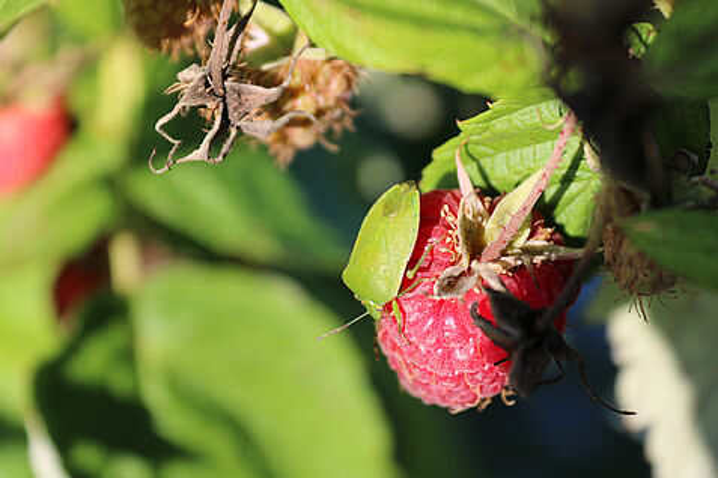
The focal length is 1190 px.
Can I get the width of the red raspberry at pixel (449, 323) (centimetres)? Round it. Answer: The breadth of the red raspberry at pixel (449, 323) is about 2 centimetres.
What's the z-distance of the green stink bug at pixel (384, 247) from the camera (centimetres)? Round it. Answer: The depth of the green stink bug at pixel (384, 247) is 11 centimetres.
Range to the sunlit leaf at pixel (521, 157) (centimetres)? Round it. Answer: The sunlit leaf at pixel (521, 157) appears at a camera distance of 12 centimetres.
